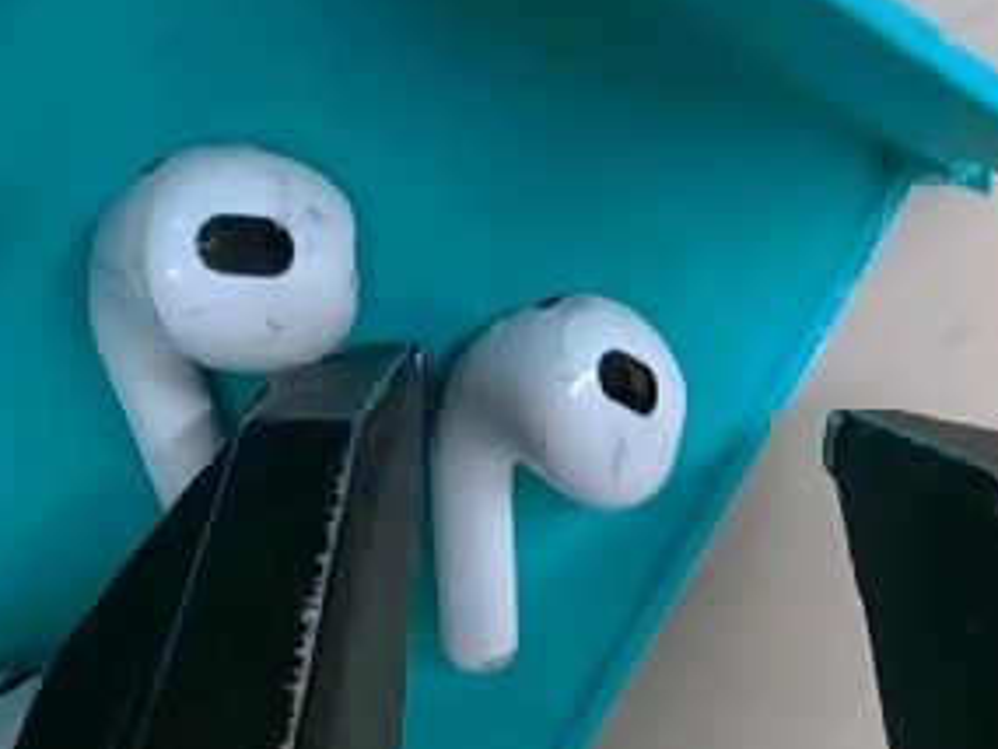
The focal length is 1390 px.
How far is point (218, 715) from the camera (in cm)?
6.1
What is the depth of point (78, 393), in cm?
9.8
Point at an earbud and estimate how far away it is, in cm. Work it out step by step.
Location: (222, 267)
Edges: (113, 383), (326, 180)
Apparent size = sqrt((326 - 113)^2 + (383 - 180)^2) = 294 px
Real size ≈ 2.0 cm
Distance from the camera = focal length * real size / apparent size = 1390 * 2.0 / 294 = 9.5 cm
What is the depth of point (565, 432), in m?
0.09
